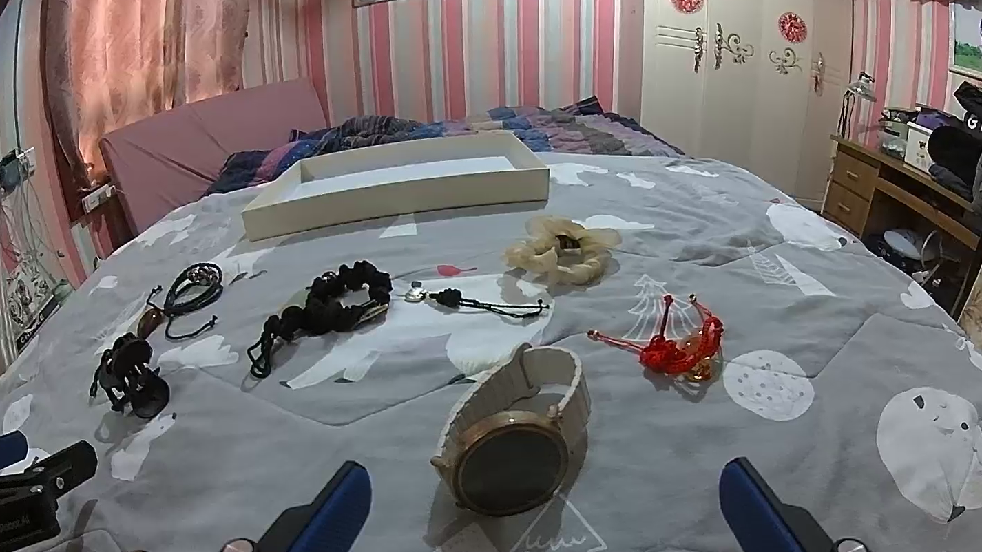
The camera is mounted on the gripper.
What's the distance to the watch from the camera position, in mm?
Seen from the camera, the watch lies at a depth of 139 mm.
What's the distance to the cream scrunchie from the camera position, in mm?
Seen from the camera, the cream scrunchie lies at a depth of 301 mm.
How much is the width of the cream scrunchie, in mm?
Measured across, the cream scrunchie comes to 66 mm.
